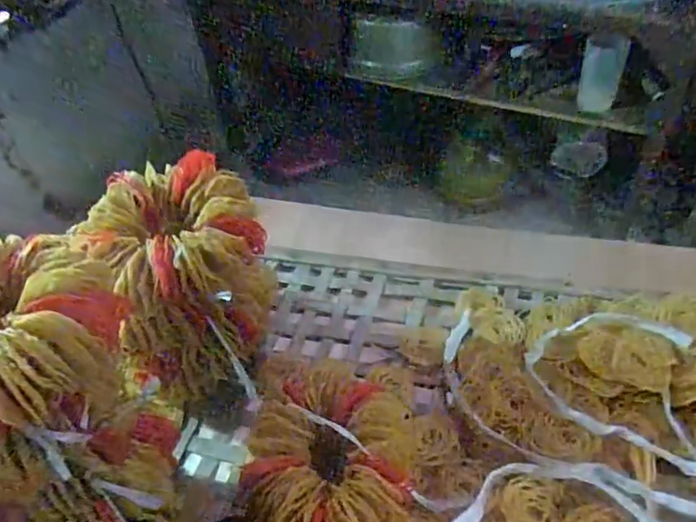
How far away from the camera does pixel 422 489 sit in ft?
1.811

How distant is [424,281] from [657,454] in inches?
13.64

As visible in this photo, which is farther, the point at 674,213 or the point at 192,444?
the point at 674,213

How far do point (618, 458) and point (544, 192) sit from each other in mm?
1174

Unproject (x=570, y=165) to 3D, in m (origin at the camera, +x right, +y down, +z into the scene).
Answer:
(0.619, -0.265, 1.519)

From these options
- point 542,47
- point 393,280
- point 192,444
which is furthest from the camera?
point 542,47

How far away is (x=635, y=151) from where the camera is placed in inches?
57.21

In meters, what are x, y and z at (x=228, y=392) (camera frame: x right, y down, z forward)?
(-0.137, 0.151, 0.631)

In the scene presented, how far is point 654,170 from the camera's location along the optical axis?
4.782 feet

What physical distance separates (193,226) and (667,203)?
140.0 centimetres

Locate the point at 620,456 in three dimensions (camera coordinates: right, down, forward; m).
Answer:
(0.260, 0.186, 0.518)

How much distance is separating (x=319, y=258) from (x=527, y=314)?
0.297 metres

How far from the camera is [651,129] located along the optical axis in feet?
4.645

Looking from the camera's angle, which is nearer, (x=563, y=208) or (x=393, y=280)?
(x=393, y=280)

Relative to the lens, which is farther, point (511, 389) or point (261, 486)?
point (511, 389)

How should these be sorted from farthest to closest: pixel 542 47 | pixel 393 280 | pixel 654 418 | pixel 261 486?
pixel 542 47 > pixel 393 280 > pixel 654 418 > pixel 261 486

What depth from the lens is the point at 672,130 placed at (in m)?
1.401

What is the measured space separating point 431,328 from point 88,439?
0.416m

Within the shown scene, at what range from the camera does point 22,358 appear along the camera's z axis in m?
0.366

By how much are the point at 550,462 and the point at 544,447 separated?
0.70 inches

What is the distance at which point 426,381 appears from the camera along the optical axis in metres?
0.648

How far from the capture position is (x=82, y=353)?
386 millimetres

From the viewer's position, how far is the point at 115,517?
18.60 inches
